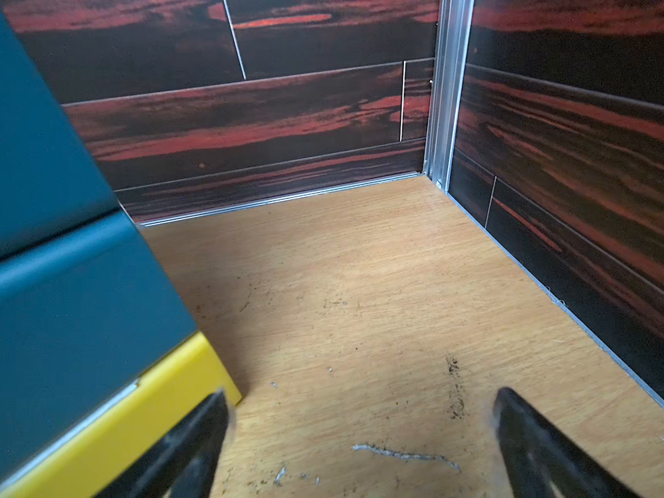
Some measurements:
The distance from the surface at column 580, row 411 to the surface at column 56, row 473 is 29.4 cm.
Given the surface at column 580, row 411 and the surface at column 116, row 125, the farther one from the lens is the surface at column 116, row 125.
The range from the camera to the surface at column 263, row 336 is 25.2 cm.
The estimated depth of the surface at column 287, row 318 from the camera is 26.6 cm.
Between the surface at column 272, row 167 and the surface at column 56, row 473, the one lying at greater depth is the surface at column 272, row 167.
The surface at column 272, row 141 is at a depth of 43.2 cm.
